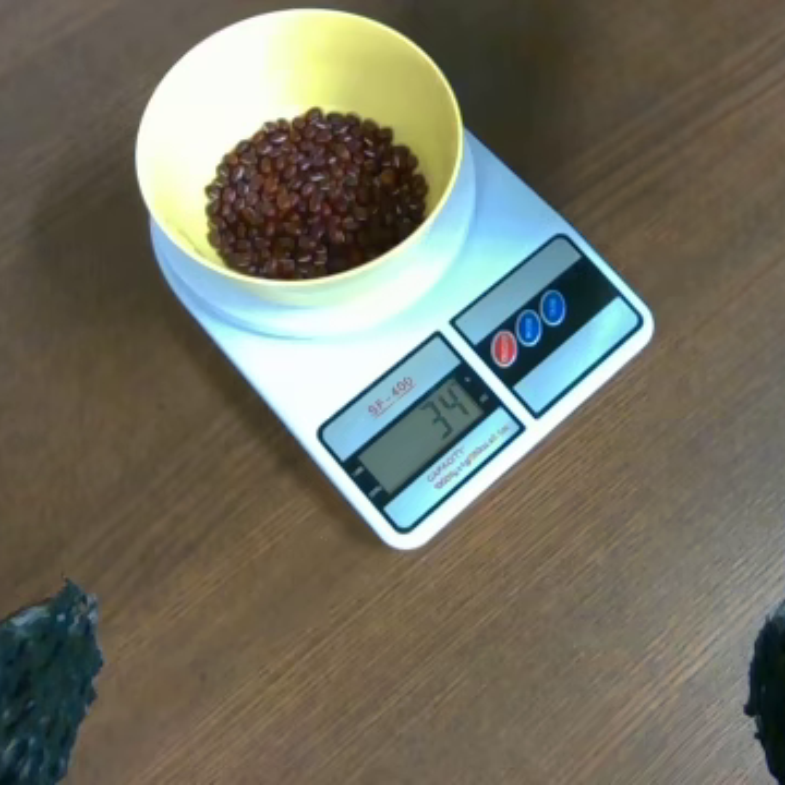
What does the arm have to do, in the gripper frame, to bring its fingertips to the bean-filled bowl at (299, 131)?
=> 2.3 inches left; 1.6 inches up; 9.8 inches forward
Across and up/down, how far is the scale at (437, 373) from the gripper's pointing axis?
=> 0.1 inches right; 2.0 inches down
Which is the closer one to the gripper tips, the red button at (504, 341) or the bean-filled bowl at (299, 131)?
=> the red button
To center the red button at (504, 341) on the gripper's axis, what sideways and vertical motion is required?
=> 1.2 inches right; 1.6 inches down
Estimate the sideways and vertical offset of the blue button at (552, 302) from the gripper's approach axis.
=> 2.0 inches right; 1.1 inches down
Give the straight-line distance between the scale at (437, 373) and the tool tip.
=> ~8.1 inches
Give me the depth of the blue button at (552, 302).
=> ~12.2 inches
